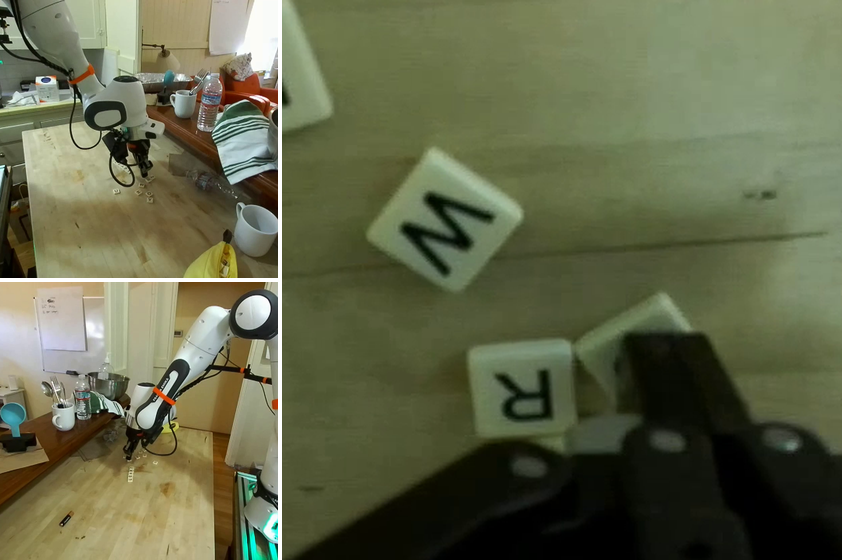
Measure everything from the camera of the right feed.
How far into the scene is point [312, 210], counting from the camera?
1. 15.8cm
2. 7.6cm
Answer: 1
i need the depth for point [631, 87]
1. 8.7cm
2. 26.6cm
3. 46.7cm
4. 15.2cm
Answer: 4
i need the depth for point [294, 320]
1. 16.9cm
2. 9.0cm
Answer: 1
